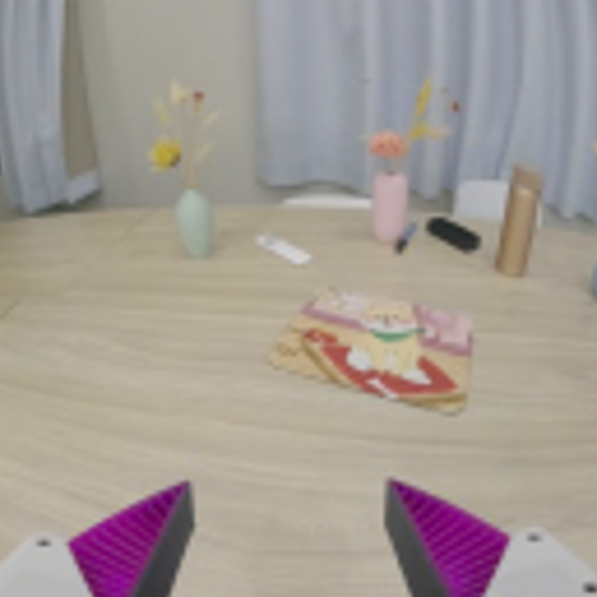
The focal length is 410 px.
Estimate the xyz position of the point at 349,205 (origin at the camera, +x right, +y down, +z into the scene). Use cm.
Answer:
(13.2, -24.2, 102.9)

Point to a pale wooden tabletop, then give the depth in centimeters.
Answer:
(53, 400), 45.3 centimeters

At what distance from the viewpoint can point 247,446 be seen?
40.4 centimetres

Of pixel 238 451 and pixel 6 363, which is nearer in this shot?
pixel 238 451

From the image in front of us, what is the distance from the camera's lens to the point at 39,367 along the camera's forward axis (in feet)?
1.660

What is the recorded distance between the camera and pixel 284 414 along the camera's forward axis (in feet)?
1.454

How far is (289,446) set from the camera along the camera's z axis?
404 mm

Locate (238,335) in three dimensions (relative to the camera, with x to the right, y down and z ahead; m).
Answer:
(-0.085, 0.051, 0.568)

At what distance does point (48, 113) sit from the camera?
109.8 centimetres

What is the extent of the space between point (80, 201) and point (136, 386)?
55.15 inches

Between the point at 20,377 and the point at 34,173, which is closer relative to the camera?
the point at 20,377

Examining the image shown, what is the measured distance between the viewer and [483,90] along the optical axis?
1080mm

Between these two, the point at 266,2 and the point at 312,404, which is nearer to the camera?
the point at 312,404

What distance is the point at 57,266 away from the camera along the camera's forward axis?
0.792 m

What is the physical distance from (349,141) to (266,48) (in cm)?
42.1

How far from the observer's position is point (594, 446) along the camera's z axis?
36.7 centimetres

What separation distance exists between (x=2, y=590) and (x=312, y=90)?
138.7 centimetres

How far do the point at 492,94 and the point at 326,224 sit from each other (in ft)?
2.695
